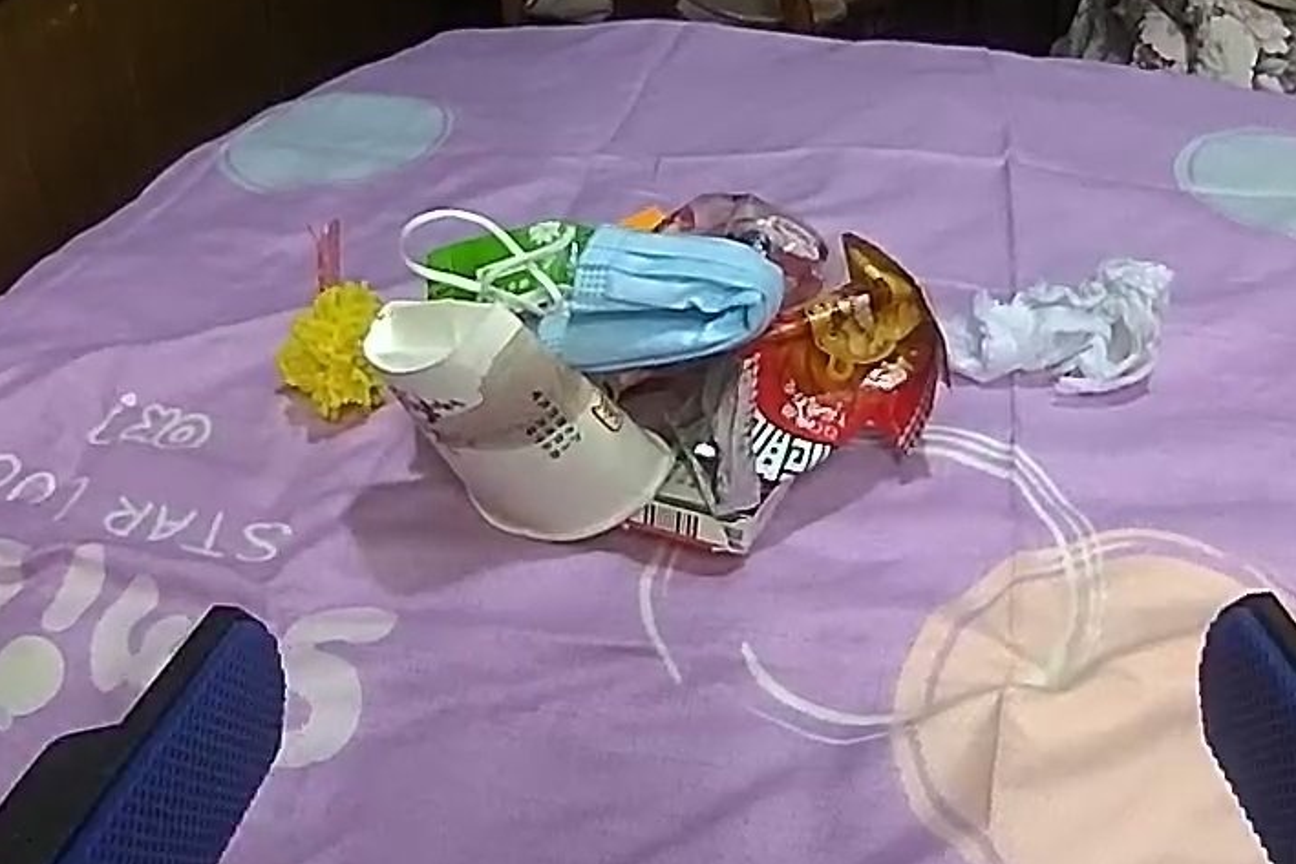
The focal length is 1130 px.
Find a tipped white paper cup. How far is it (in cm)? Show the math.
Pixel: (543, 435)
Opposite edges: (381, 310), (623, 525)
Apparent size = √((623 − 381)² + (525 − 310)²) = 324 px
Physical size ≈ 10.5 cm
Distance = focal length × physical size ÷ apparent size = 1130 × 10.5 ÷ 324 = 36.6 cm
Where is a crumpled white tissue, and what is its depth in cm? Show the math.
Pixel: (1064, 326)
Opposite edges: (1053, 284), (1079, 394)
Apparent size = √((1079 − 1053)² + (394 − 284)²) = 113 px
Physical size ≈ 4.7 cm
Distance = focal length × physical size ÷ apparent size = 1130 × 4.7 ÷ 113 = 47.0 cm
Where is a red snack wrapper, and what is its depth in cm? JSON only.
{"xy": [836, 399], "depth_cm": 37.1}
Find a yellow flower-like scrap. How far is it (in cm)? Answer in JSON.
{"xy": [328, 357], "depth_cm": 42.6}
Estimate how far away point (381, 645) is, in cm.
33.1
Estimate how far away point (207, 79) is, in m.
0.881
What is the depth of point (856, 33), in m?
1.464
